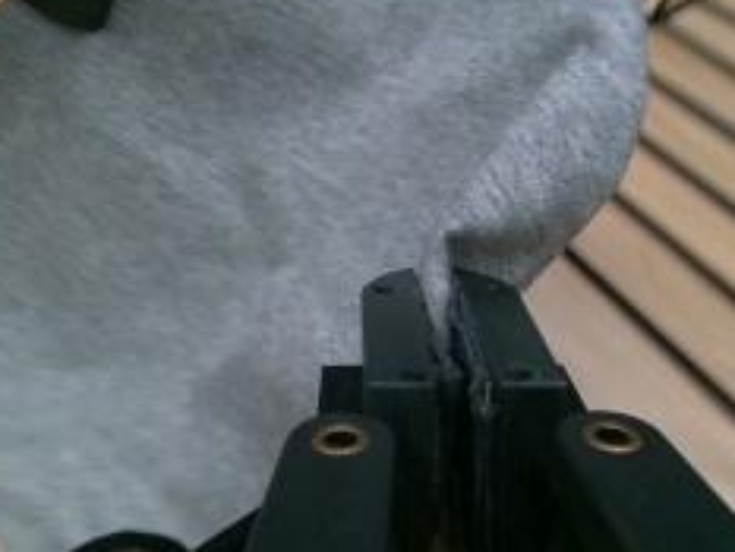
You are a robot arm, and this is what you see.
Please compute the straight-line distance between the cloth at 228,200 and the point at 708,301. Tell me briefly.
Best guess: 0.164 meters.
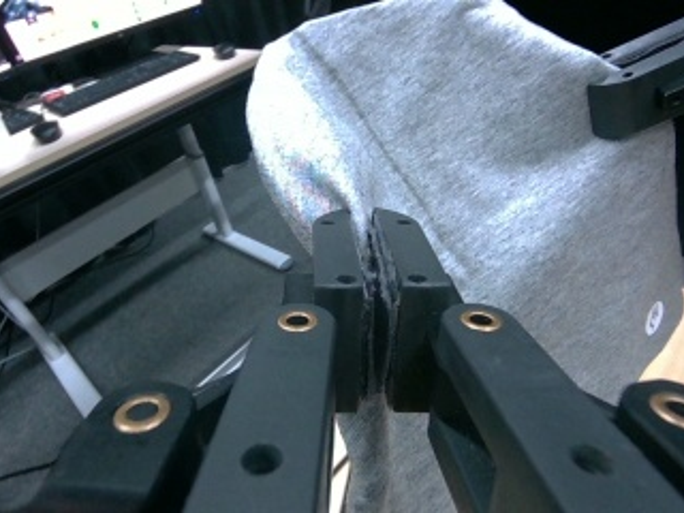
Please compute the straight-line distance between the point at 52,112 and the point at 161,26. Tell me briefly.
Best guess: 0.650 meters.
